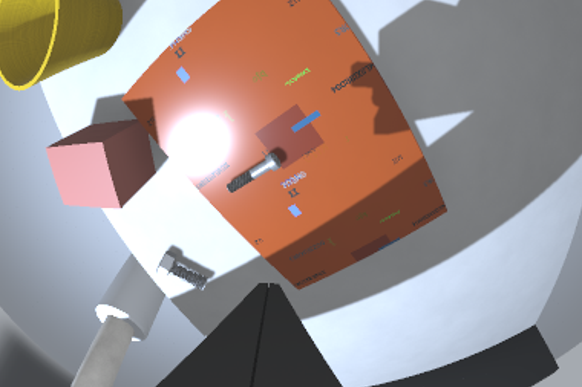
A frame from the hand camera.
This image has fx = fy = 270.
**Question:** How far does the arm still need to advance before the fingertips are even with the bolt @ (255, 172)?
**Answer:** The forward offset of the bolt @ (255, 172) from the gripper's fingertips along the gripper's axis is 99 mm.

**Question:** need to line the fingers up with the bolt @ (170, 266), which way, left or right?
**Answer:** In this image, the bolt @ (170, 266) sits on the gripper's left.

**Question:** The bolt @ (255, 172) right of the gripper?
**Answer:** no

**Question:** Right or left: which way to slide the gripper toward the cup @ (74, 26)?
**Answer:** The side of the gripper that the cup @ (74, 26) is on is the left.

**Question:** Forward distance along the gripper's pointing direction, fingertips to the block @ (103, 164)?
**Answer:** The gripper's remaining advance to be level with the block @ (103, 164) is 62 mm.

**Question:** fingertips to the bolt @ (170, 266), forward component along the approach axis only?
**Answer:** To be level with the bolt @ (170, 266), the gripper must still advance 109 mm.

